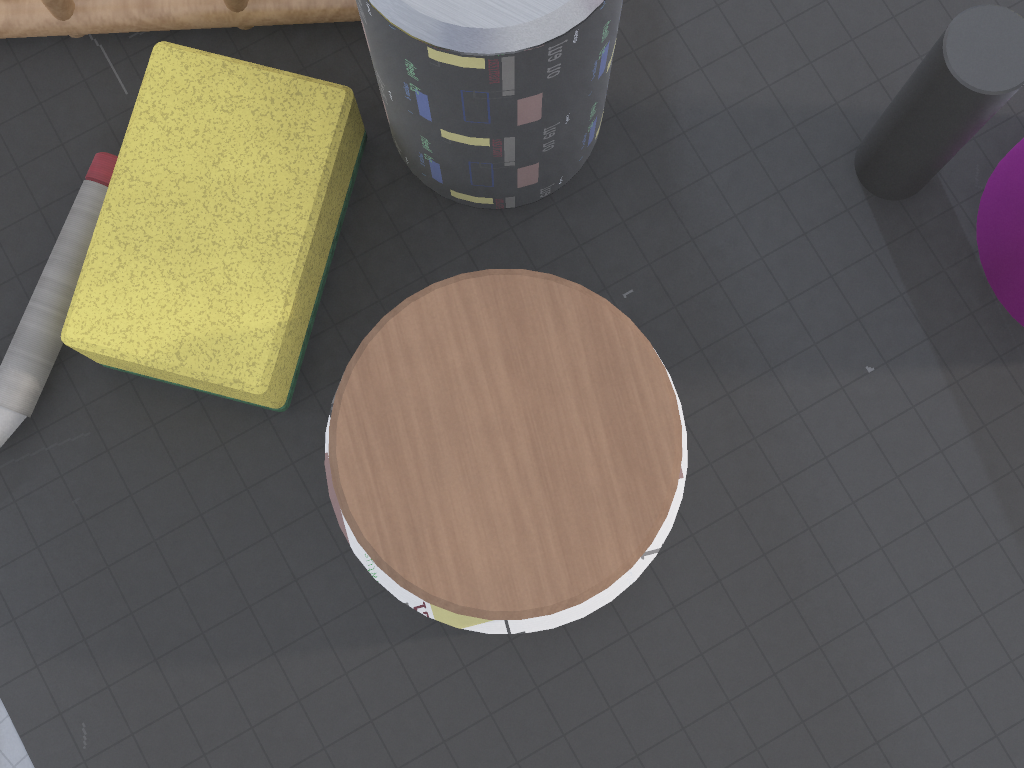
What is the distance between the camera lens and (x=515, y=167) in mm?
358

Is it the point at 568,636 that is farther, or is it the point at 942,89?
the point at 568,636

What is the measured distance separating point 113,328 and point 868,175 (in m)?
0.22

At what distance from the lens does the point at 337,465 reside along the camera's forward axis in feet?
0.96

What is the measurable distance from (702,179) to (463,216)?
0.244 ft

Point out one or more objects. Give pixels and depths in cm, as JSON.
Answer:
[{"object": "jar", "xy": [505, 451], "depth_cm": 29.2}]

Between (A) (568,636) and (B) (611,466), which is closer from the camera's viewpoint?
(B) (611,466)

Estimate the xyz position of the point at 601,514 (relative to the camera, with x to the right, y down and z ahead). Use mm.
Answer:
(20, 29, 289)

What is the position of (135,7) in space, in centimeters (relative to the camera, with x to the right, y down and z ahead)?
(-11.5, -11.5, 39.6)

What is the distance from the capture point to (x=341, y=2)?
397 mm

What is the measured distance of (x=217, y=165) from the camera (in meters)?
0.36

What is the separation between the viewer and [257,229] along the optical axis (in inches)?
14.17

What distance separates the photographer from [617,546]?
28.8 centimetres

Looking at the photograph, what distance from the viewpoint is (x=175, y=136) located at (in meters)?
0.36

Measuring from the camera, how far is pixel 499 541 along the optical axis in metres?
0.29

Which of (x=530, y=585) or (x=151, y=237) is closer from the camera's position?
(x=530, y=585)

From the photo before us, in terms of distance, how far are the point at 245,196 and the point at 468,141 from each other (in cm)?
6.8

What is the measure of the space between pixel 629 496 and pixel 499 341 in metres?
0.05
